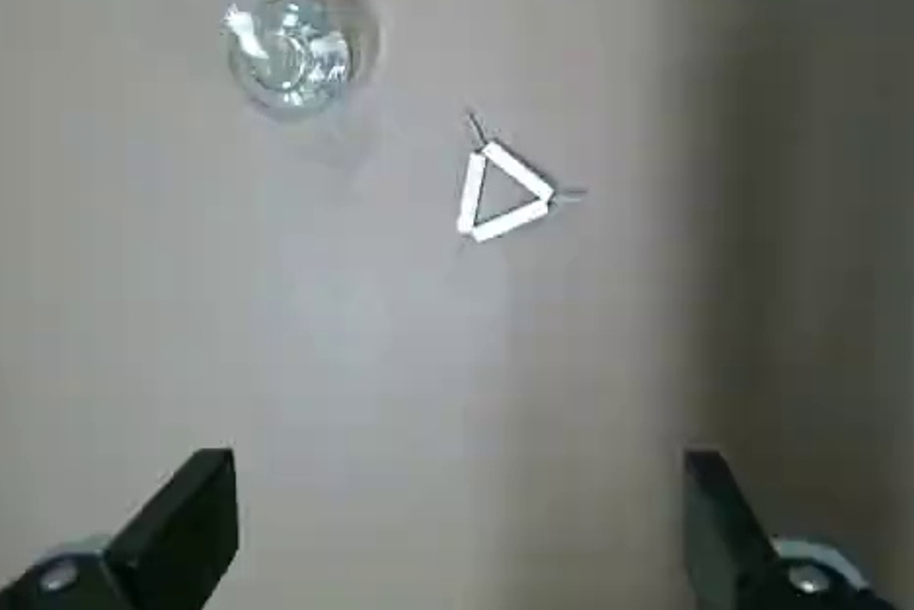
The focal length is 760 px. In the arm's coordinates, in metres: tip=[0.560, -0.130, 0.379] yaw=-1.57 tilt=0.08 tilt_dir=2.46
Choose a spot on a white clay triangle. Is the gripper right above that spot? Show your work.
White clay triangle: at (501, 195)
Where the gripper would land: (530, 185)
Gap right in the image ≈ -0.020 m
Gap up in the image ≈ -0.007 m
Image right, in the arm's axes = (cos(yaw), sin(yaw)) = (cos(-1.57), sin(-1.57)) = (0.001, -1.000)
Image up, in the arm's axes = (-sin(yaw), cos(yaw)) = (1.000, 0.001)
Move = gap right × image right + gap up × image up = -0.020 × (0.001, -1.000) + (-0.007) × (1.000, 0.001) = (-0.007, 0.020) m
New position = tip + move = (0.560, -0.130) + (-0.007, 0.020) = (0.553, -0.110) m
Distance to move = √((-0.007)² + 0.020²) = 0.021 m
Lined up (within 0.02 m)? 0.021 ≥ 0.02, so no
